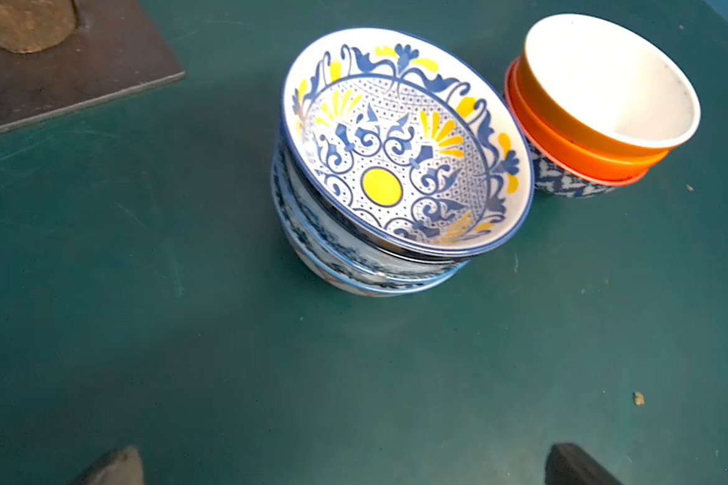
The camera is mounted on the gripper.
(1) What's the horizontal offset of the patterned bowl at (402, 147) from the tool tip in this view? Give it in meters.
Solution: right 0.031 m
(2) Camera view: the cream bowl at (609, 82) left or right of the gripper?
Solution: right
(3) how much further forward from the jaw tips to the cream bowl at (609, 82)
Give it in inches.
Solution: 9.4 in
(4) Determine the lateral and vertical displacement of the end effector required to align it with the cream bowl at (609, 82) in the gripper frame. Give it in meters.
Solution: right 0.185 m / up 0.030 m
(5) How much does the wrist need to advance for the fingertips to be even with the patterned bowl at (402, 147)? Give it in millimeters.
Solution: 158 mm
